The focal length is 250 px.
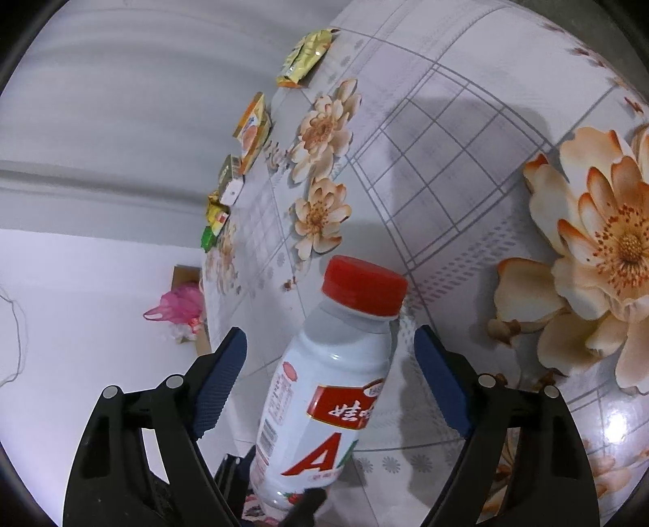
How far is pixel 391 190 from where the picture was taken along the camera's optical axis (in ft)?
0.501

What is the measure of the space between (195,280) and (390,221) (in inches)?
54.38

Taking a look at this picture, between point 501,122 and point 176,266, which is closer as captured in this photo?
point 501,122

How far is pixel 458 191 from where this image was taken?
115 millimetres

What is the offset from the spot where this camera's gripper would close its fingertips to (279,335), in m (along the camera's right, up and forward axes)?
(-0.055, -0.032, 0.119)

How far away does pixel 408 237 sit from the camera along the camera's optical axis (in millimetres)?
141

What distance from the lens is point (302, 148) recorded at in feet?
0.803

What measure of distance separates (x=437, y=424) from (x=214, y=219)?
18.18 inches

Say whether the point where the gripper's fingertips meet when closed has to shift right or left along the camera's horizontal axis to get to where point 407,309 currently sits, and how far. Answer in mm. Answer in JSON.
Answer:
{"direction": "right", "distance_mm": 43}

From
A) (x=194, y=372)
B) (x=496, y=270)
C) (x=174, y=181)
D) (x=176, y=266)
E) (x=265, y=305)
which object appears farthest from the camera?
(x=176, y=266)

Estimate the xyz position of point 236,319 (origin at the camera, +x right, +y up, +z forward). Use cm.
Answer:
(-14.3, -7.5, 35.1)

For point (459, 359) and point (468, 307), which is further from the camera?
point (468, 307)

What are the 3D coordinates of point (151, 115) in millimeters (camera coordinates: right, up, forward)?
(-715, 611, 649)

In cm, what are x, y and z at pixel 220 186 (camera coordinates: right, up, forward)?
(-19.8, 14.8, 39.9)

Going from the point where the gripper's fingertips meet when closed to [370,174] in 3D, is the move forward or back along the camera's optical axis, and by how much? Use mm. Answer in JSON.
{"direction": "forward", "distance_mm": 38}

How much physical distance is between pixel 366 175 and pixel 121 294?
1.688 m

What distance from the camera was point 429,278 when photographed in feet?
0.421

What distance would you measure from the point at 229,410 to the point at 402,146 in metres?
0.473

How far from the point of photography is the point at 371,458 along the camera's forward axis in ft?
0.463

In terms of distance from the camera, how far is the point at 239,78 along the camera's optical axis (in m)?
0.684

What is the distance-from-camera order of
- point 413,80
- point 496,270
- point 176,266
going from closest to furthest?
1. point 496,270
2. point 413,80
3. point 176,266

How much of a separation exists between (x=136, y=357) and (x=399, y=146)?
1.687 meters

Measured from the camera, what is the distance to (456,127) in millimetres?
114

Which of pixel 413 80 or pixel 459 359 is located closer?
pixel 459 359

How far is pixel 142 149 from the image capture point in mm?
755

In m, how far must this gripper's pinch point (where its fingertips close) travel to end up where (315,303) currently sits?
0.078

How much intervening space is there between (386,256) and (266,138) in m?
0.290
